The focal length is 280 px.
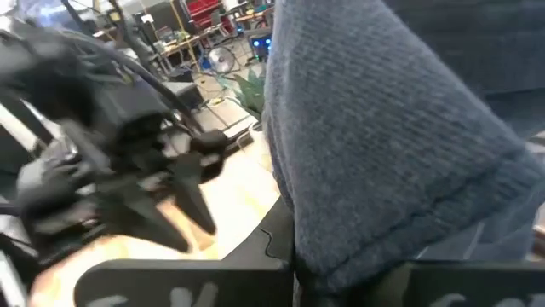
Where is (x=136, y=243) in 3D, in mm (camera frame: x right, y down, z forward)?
(-321, 205, 649)

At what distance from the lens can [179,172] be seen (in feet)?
0.885

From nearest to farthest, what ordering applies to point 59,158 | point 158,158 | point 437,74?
point 437,74, point 158,158, point 59,158

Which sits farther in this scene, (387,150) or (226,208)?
(226,208)

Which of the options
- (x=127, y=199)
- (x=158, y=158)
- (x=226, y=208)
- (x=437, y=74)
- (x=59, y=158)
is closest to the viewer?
(x=437, y=74)

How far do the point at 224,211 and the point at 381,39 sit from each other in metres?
0.608

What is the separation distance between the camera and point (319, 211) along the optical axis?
0.070 m

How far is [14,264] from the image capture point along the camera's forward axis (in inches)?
25.22

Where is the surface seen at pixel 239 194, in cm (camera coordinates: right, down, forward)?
(-8.1, 9.3, 66.7)

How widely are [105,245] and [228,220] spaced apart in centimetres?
34.0

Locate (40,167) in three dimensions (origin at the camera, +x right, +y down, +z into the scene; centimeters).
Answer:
(-92.5, 4.5, 109.0)

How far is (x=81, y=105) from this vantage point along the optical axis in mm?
238

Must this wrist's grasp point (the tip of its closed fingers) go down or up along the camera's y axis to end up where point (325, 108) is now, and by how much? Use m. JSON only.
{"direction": "up", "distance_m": 0.030}

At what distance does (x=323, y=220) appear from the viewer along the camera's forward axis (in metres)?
0.069

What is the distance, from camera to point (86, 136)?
25.6 centimetres

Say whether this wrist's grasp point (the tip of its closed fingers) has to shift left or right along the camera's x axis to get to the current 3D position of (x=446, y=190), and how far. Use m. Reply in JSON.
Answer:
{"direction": "right", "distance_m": 0.024}

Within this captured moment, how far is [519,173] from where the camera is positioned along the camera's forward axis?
51 mm

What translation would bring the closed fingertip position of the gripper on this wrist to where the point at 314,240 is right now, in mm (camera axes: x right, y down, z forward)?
(0, 3, -39)

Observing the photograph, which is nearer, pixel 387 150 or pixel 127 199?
pixel 387 150

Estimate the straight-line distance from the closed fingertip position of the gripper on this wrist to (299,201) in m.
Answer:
0.035

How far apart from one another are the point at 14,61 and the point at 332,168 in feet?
0.896

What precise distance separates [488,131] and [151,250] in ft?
2.205

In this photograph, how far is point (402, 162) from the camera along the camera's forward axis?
5.9cm

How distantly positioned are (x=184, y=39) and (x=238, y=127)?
426.8 cm

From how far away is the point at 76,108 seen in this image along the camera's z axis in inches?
9.34

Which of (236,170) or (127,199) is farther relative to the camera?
(236,170)

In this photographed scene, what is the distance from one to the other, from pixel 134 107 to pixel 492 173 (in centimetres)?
23.7
